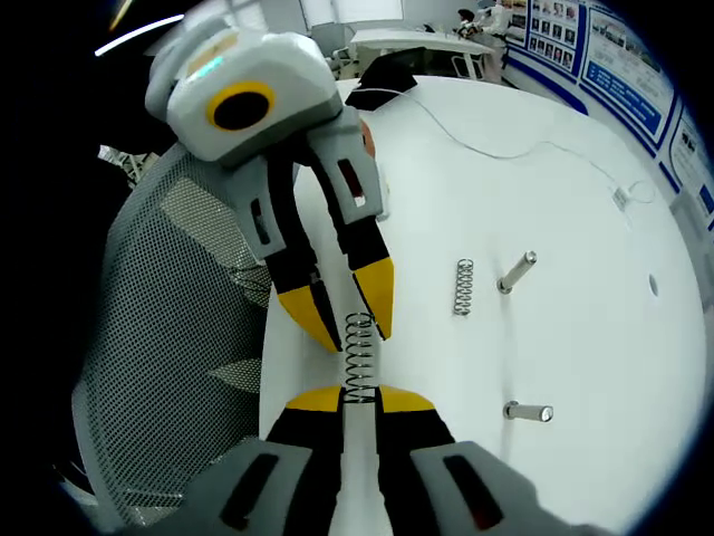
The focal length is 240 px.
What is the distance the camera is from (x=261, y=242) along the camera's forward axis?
120 mm

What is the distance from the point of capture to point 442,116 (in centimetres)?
34.9

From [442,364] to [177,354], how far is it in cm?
32.2

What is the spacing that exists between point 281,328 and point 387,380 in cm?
10.8

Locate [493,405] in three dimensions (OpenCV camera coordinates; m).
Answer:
(0.112, 0.110, 0.154)

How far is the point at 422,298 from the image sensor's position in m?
0.206

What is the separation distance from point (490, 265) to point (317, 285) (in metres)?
0.175

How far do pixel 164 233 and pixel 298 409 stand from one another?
298 millimetres

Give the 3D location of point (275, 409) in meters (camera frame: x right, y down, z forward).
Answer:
(-0.077, 0.119, 0.176)

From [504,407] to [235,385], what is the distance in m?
0.395

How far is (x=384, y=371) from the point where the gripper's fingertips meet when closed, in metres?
0.061

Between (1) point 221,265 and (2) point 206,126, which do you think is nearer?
(2) point 206,126

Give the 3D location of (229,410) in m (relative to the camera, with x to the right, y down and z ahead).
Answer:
(-0.222, 0.226, 0.304)

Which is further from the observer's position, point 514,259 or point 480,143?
point 480,143

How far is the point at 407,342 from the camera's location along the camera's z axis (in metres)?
0.191

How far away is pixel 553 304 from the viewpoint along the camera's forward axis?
182 mm

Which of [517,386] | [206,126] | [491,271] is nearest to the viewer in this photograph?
[206,126]

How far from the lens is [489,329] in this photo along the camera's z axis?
0.604 feet

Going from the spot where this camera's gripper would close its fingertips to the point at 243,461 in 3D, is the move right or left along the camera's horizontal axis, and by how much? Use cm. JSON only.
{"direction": "left", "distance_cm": 3.6}

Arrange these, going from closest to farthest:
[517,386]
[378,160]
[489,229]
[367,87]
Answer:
1. [517,386]
2. [489,229]
3. [378,160]
4. [367,87]

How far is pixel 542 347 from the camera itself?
0.546 feet

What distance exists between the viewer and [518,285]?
19.7cm

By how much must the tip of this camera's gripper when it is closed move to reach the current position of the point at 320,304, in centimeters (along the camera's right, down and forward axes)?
(-2.6, -4.6, 0.3)

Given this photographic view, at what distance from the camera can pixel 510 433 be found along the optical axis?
0.139 meters

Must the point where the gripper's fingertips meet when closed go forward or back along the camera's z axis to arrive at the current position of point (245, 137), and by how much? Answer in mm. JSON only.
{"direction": "back", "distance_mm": 38}

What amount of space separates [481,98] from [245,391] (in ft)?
2.672

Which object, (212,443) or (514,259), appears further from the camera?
(212,443)
